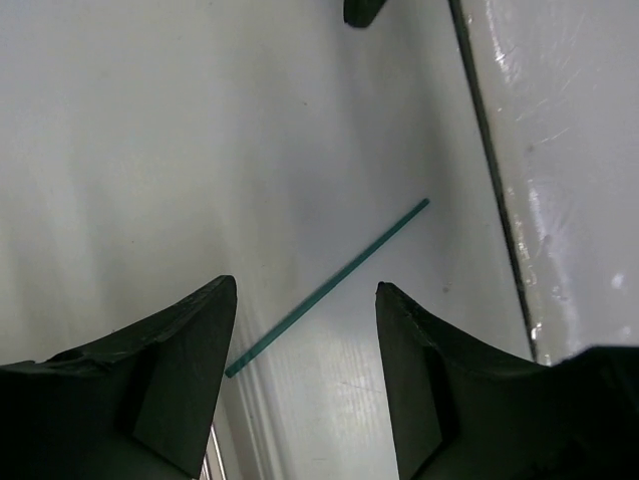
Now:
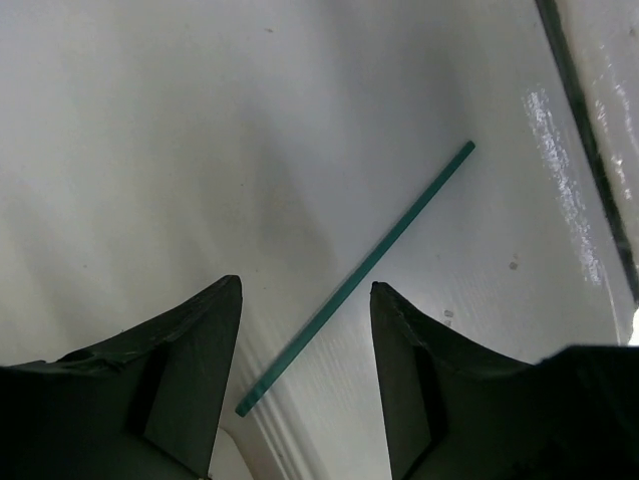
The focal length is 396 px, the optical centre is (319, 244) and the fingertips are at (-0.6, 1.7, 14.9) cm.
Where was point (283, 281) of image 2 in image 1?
[280, 276]
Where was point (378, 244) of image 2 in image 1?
[353, 259]
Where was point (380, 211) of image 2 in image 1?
[358, 236]
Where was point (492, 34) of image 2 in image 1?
[448, 132]
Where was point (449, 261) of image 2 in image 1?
[402, 280]
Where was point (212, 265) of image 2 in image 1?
[230, 256]
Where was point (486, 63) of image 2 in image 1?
[442, 149]
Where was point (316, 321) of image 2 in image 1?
[300, 310]
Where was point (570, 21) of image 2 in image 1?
[495, 134]
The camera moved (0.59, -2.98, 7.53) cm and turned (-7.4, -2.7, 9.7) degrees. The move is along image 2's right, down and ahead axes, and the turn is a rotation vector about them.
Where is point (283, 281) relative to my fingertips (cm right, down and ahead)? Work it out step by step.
Match in image 1: (280, 276)
Lens distortion: small
Corrected for the turn = (280, 276) rotated by (7.4, 2.7, -9.7) degrees = (300, 229)
Disparity in y = 229 − 281 = -52 px
Pixels from centre = 229 − 244 = -15 px
Depth = (focal length × move down − pixels from centre × move ahead) ÷ disparity = (396 × (-2.98) − (-15) × 7.53) ÷ (-52) = (-1180.08 − (-112.95)) ÷ (-52) = -1067.13 ÷ (-52) = 20.5 cm
Right of the camera = (x − centre x) × depth ÷ focal length = (283 − 319) × 20.5 ÷ 396 = -1.9 cm
Down from the camera = (y − centre y) × depth ÷ focal length = (281 − 244) × 20.5 ÷ 396 = 1.9 cm
From the fingertips = (right, down, depth) − fingertips = (-1.9, 1.9, 20.5) − (-0.6, 1.7, 14.9) = (-1.3, 0.2, 5.6) cm
Would the fingertips close on that exact spot? no
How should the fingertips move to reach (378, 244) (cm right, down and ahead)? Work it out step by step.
Match in image 1: (353, 259)
Lens distortion: small
Corrected for the turn = (353, 259) rotated by (7.4, 2.7, -9.7) degrees = (370, 200)
Disparity in y = 200 − 244 = -44 px
Pixels from centre = 200 − 244 = -44 px
Depth = (focal length × move down − pixels from centre × move ahead) ÷ disparity = (396 × (-2.98) − (-44) × 7.53) ÷ (-44) = (-1180.08 − (-331.32)) ÷ (-44) = -848.76 ÷ (-44) = 19.3 cm
Right of the camera = (x − centre x) × depth ÷ focal length = (378 − 319) × 19.3 ÷ 396 = 2.9 cm
Down from the camera = (y − centre y) × depth ÷ focal length = (244 − 244) × 19.3 ÷ 396 = 0.0 cm
From the fingertips = (right, down, depth) − fingertips = (2.9, 0.0, 19.3) − (-0.6, 1.7, 14.9) = (3.5, -1.7, 4.4) cm
Would the fingertips close on that exact spot? no
